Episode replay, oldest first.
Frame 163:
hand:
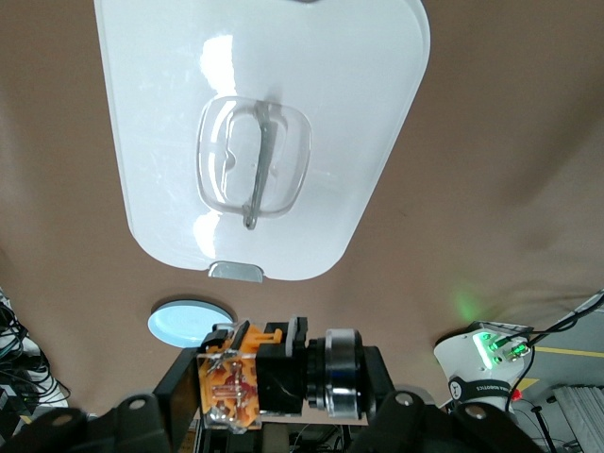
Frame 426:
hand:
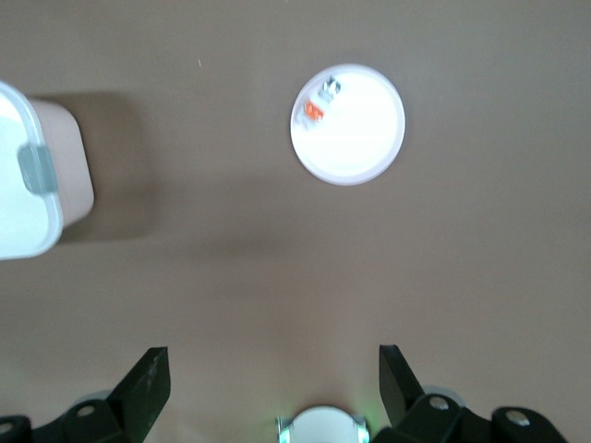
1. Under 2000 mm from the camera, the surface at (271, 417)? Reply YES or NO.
YES
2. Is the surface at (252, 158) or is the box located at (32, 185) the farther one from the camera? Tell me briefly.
The surface at (252, 158) is the farther one.
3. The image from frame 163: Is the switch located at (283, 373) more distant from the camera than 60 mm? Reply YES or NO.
YES
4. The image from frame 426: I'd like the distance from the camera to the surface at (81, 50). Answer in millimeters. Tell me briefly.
573 mm, roughly.
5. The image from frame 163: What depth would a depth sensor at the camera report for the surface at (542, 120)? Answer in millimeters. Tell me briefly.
Somewhere near 478 mm.
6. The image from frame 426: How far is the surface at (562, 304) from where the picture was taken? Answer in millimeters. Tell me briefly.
Close to 667 mm.
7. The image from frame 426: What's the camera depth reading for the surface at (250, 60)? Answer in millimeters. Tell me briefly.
Its depth is about 571 mm.
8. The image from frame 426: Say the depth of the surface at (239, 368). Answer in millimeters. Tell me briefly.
Roughly 722 mm from the viewpoint.
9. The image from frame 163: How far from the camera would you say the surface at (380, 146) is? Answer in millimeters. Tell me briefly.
Its depth is about 326 mm.
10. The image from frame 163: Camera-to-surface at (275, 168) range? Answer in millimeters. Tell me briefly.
Maybe 341 mm.
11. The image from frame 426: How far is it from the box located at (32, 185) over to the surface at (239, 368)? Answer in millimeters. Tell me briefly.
Looks like 487 mm.
